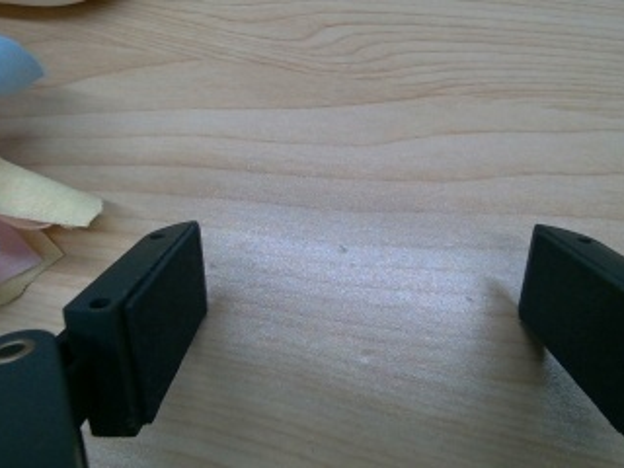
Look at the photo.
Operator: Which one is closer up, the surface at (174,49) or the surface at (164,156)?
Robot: surface at (164,156)
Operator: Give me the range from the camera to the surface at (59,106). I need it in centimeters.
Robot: 13.3
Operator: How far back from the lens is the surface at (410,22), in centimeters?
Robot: 14.6
